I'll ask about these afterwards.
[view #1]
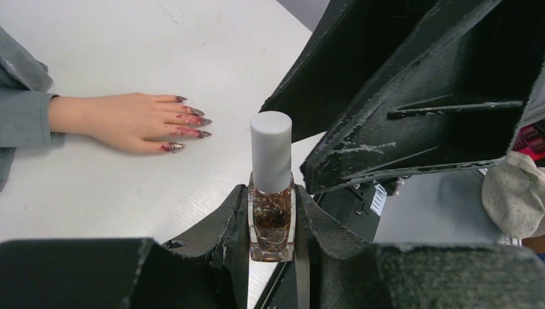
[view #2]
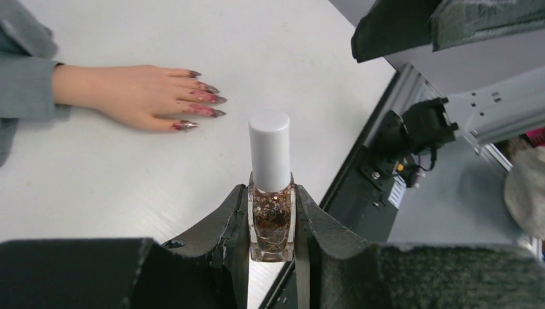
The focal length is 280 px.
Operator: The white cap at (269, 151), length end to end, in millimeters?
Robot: 33mm
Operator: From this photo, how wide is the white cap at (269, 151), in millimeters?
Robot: 15mm
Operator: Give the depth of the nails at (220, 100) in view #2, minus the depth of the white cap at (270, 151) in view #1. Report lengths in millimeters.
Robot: 331mm
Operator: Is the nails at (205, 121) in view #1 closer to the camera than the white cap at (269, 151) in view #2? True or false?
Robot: False
